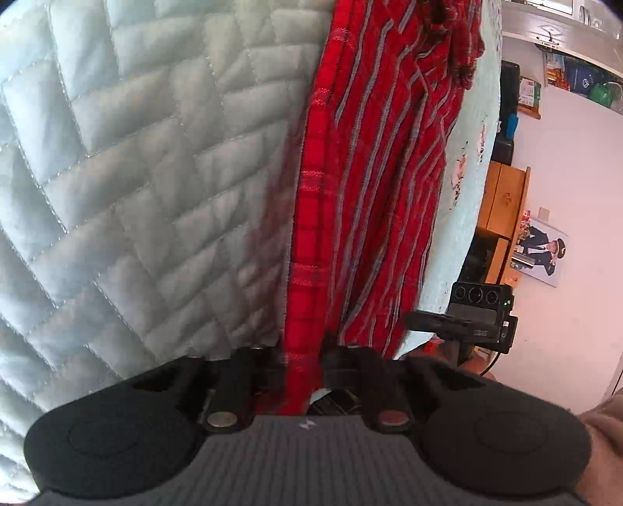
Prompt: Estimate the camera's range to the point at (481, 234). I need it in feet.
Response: approx. 4.8 feet

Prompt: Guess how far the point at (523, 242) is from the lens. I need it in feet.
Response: approx. 5.2 feet

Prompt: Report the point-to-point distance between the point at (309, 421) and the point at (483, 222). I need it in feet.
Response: approx. 5.3 feet

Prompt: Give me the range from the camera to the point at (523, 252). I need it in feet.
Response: approx. 5.2 feet

